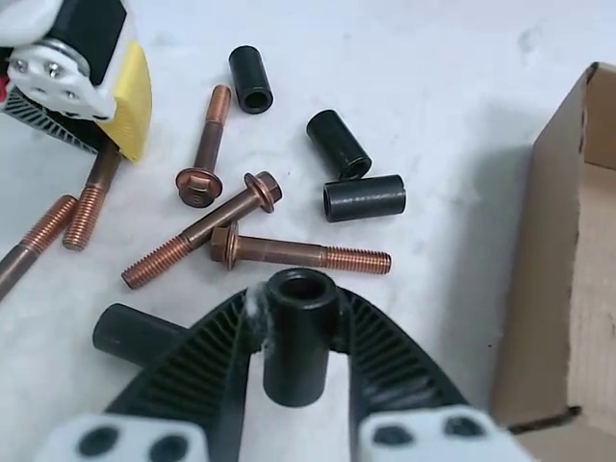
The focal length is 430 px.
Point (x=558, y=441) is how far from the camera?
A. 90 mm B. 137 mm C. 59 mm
B. 137 mm
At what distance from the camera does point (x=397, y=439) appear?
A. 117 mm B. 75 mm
B. 75 mm
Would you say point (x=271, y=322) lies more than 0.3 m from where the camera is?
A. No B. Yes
A. No
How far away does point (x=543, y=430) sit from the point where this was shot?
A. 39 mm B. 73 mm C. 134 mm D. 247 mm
C. 134 mm
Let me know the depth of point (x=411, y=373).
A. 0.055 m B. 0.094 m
B. 0.094 m
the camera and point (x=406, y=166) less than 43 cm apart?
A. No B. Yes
B. Yes
